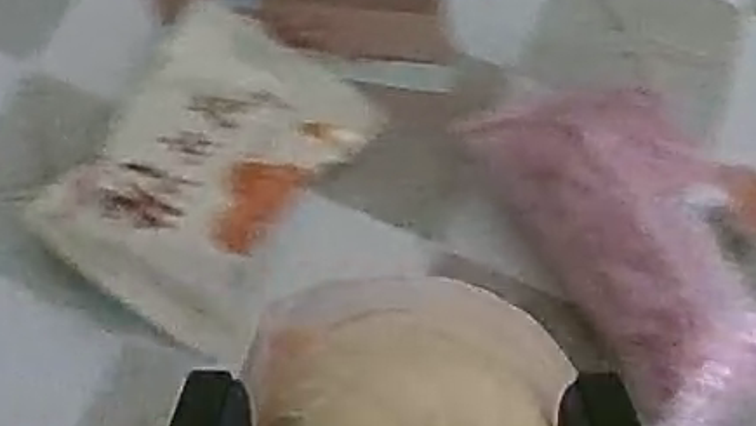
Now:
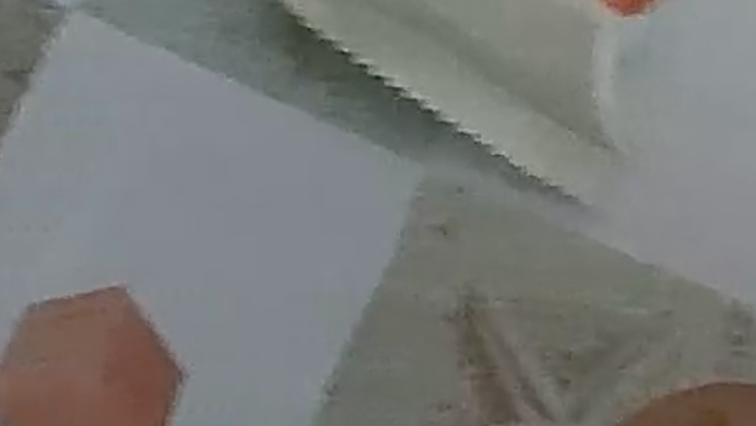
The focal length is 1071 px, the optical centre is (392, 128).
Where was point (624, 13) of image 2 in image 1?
[232, 253]
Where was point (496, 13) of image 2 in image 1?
[162, 250]
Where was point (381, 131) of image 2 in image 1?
[99, 316]
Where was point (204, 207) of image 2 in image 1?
out of view
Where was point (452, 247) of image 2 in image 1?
[136, 383]
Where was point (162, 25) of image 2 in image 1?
out of view
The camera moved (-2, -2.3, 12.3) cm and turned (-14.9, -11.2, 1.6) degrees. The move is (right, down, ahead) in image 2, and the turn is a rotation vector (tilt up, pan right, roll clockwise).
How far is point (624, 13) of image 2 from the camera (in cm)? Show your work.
In image 1: (232, 253)
Lens distortion: small
Corrected for the turn = (232, 253) rotated by (14.9, 11.2, -1.6) degrees = (443, -26)
Parallax in x = 443 - 624 = -181 px
Pixels from centre = 443 - 392 = 51 px
Depth = (focal length * move right - pixels from centre * move ahead) / parallax = (1071 * (-2) - 51 * 12.3) / (-181) = (-2142 - 627.3) / (-181) = -2769.3 / (-181) = 15.3 cm
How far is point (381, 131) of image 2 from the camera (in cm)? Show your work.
In image 1: (99, 316)
Lens distortion: too large to triangulate
Depth by eye ~ 16.5 cm
